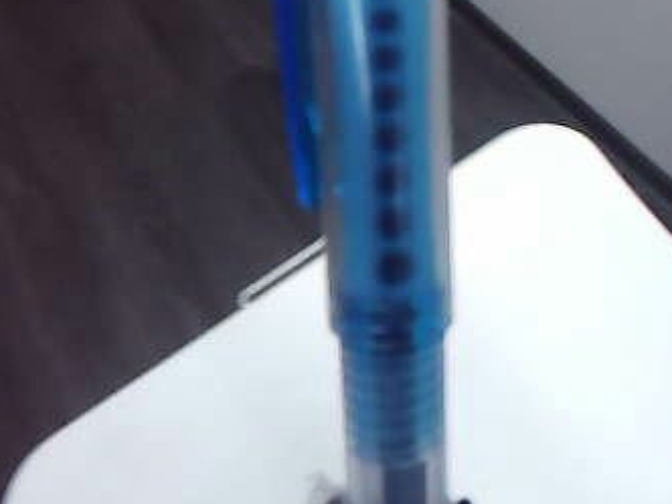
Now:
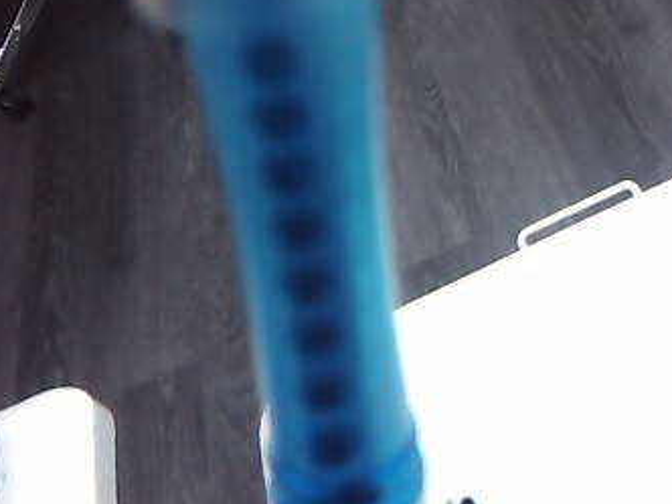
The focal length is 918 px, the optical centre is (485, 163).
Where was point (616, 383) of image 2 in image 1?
[338, 404]
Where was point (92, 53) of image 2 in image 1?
out of view
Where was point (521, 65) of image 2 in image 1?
[239, 153]
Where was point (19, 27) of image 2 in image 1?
out of view
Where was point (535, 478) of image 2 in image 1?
[275, 502]
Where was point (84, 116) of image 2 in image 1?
out of view
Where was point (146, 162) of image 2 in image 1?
out of view
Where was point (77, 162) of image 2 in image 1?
out of view
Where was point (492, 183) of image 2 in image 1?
[224, 269]
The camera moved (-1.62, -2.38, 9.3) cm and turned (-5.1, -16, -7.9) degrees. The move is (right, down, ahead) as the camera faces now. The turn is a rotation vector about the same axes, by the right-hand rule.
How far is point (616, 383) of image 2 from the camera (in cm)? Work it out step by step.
Match in image 1: (338, 404)
Lens distortion: small
With the camera's turn undone = (338, 404) rotated by (5.1, 16, 7.9) degrees = (570, 312)
Disparity in y = 312 − 383 = -71 px
Pixels from centre = 312 − 163 = 149 px
Depth = (focal length × move down − pixels from centre × move ahead) ÷ disparity = (918 × (-2.38) − 149 × 9.3) ÷ (-71) = (-2184.84 − 1385.7) ÷ (-71) = -3570.54 ÷ (-71) = 50.3 cm
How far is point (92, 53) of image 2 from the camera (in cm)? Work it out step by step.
Match in image 1: out of view, so can't triangulate
Estimated depth ≈ 200.4 cm
